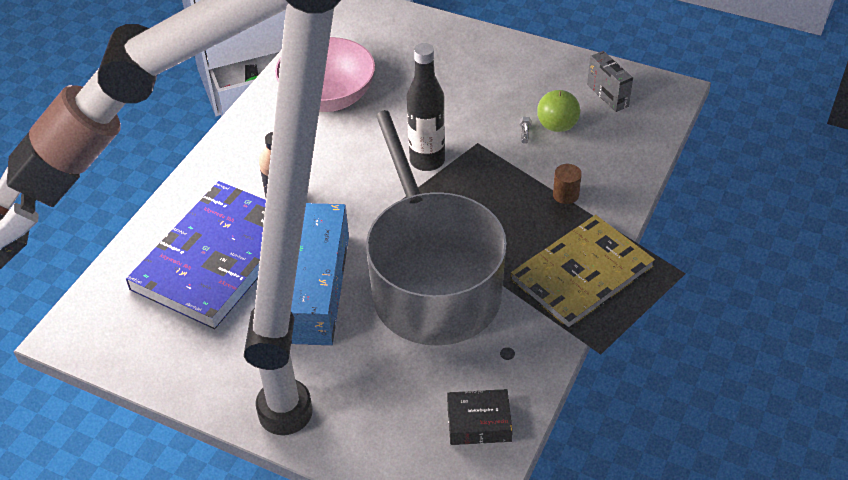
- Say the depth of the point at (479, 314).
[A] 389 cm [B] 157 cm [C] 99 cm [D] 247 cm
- [B]
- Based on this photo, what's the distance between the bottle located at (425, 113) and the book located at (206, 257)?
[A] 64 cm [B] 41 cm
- [B]
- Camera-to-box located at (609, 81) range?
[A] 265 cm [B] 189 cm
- [B]
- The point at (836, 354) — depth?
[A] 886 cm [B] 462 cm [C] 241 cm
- [C]
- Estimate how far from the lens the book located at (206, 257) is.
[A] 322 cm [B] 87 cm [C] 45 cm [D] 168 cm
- [D]
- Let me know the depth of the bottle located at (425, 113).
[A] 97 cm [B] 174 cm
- [B]
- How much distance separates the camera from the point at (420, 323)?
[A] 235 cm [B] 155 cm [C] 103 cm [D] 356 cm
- [B]
